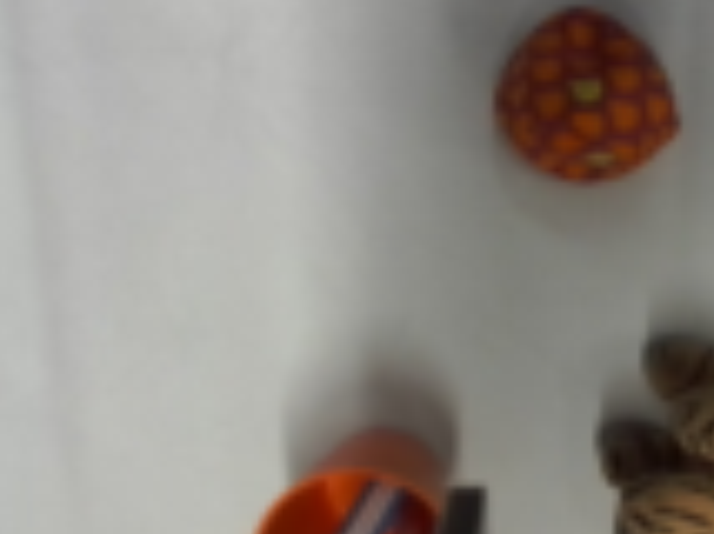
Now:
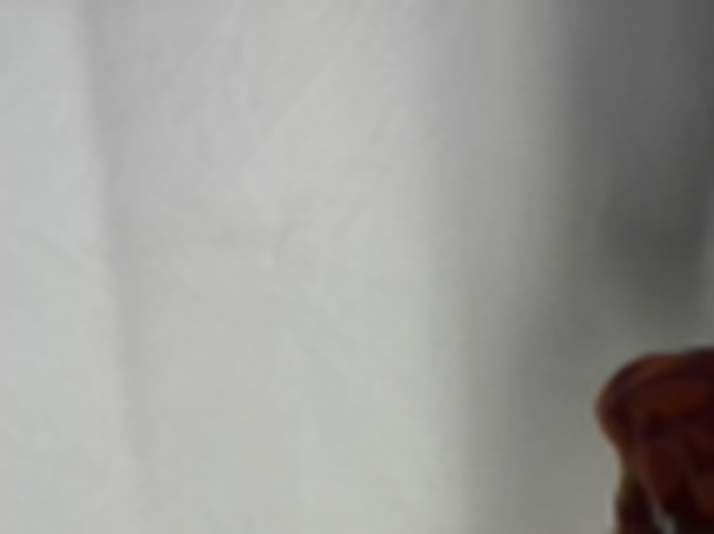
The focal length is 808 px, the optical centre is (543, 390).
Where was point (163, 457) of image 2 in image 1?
[116, 256]
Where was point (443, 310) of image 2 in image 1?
[370, 125]
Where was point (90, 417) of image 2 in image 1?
[46, 219]
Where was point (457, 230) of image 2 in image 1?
[381, 54]
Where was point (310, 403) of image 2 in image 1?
[252, 207]
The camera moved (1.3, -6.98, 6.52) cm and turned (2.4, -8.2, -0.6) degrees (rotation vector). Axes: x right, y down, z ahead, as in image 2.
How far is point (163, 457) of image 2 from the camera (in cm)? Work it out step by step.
Same point in image 1: (116, 256)
Lens distortion: small
Corrected for the turn = (116, 256) rotated by (-2.4, 8.2, 0.6) degrees = (258, 294)
Parallax in y = 294 − 457 = -163 px
Pixels from centre = 294 − 390 = -96 px
Depth = (focal length × move down − pixels from centre × move ahead) / parallax = (808 × (-6.98) − (-96) × 6.52) / (-163) = (-5639.84 − (-625.92)) / (-163) = -5013.92 / (-163) = 30.8 cm
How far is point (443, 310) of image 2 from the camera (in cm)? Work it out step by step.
Same point in image 1: (370, 125)
Lens distortion: small
Corrected for the turn = (370, 125) rotated by (-2.4, 8.2, 0.6) degrees = (492, 166)
Parallax in y = 166 − 310 = -144 px
Pixels from centre = 166 − 390 = -224 px
Depth = (focal length × move down − pixels from centre × move ahead) / parallax = (808 × (-6.98) − (-224) × 6.52) / (-144) = (-5639.84 − (-1460.48)) / (-144) = -4179.36 / (-144) = 29.0 cm
